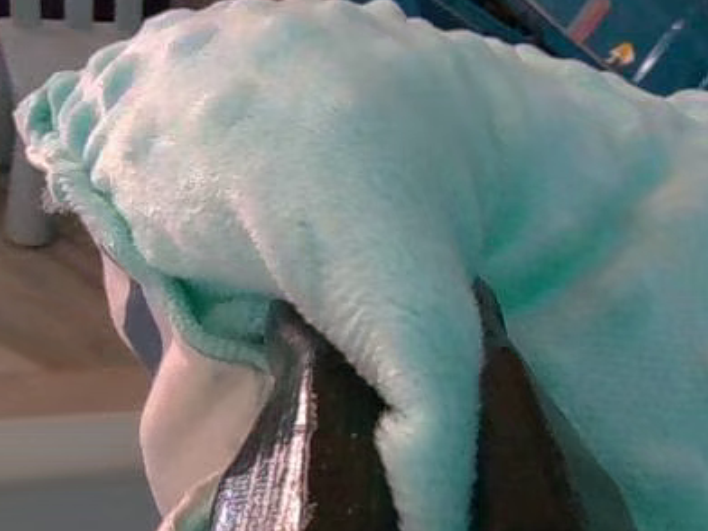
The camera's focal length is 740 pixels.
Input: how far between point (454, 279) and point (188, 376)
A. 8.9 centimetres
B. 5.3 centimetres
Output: B
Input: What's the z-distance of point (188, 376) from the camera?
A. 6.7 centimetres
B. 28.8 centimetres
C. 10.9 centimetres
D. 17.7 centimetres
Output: C
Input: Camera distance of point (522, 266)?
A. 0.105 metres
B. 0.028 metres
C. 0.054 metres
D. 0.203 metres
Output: A
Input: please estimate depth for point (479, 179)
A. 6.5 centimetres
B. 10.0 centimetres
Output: B
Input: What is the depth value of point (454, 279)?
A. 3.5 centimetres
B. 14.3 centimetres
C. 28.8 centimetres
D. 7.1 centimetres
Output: D
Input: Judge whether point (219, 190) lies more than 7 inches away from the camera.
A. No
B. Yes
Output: A
